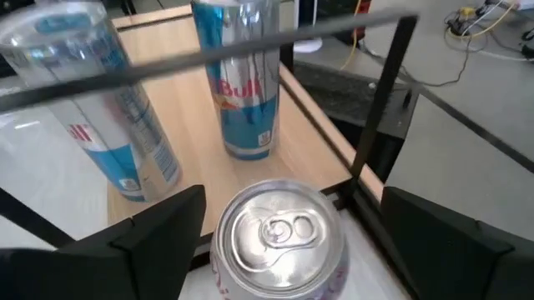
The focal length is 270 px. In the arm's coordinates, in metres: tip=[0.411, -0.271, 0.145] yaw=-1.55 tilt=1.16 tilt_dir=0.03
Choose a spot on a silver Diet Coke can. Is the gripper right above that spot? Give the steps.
Silver Diet Coke can: at (280, 253)
Spot straight below the gripper: (293, 255)
Offset right in the picture: about -0.006 m
Offset up in the picture: about 0.001 m
Picture right, in the arm's axes = (cos(yaw), sin(yaw)) = (cos(-1.55), sin(-1.55)) = (0.021, -1.000)
Picture up, in the arm's axes = (-sin(yaw), cos(yaw)) = (1.000, 0.021)
Move = offset right * picture right + offset up * picture up = -0.006 * (0.021, -1.000) + 0.001 * (1.000, 0.021) = (0.001, 0.006) m
New position = tip + move = (0.411, -0.271) + (0.001, 0.006) = (0.412, -0.265) m
Length of the move = sqrt(0.001^2 + 0.006^2) = 0.006 m
Lined up (within 0.02 m)? 0.006 < 0.02, so yes
